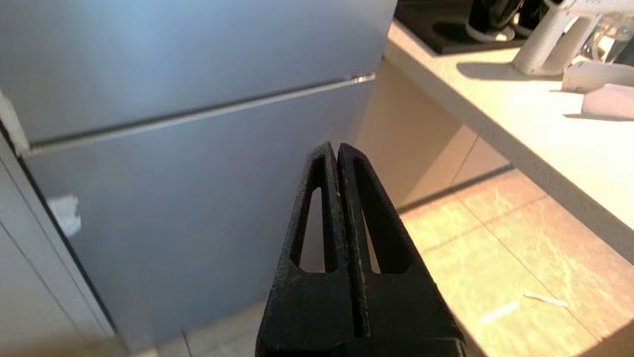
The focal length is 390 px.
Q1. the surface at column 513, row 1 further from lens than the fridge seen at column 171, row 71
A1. yes

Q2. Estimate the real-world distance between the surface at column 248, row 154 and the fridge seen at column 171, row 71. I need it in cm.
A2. 22.6 centimetres

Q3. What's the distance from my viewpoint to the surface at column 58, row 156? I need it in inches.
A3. 20.8 inches

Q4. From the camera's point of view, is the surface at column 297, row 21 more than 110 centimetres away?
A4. no

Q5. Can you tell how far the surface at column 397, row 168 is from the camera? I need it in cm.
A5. 116.6 centimetres

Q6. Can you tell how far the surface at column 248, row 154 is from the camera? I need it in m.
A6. 0.710 metres

